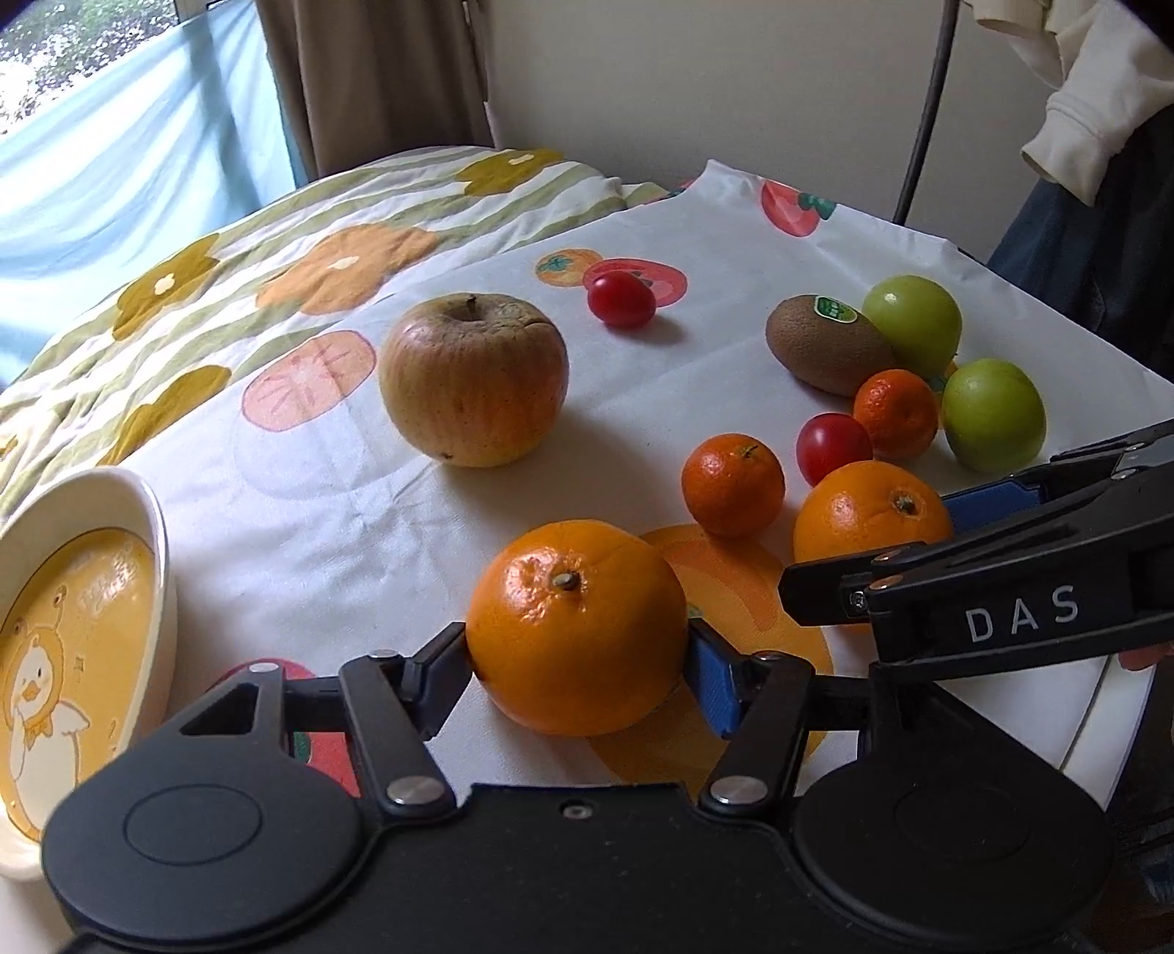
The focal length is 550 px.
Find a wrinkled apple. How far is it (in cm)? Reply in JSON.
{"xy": [474, 377], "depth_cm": 17.6}
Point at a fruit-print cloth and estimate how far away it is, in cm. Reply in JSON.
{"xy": [308, 499], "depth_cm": 21.4}
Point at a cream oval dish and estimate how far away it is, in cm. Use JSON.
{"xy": [158, 543], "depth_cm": 16.1}
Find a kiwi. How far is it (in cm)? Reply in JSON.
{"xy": [825, 346], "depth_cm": 21.6}
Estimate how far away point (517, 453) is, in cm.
20.3
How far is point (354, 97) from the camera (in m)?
0.98
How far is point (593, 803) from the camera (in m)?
0.06
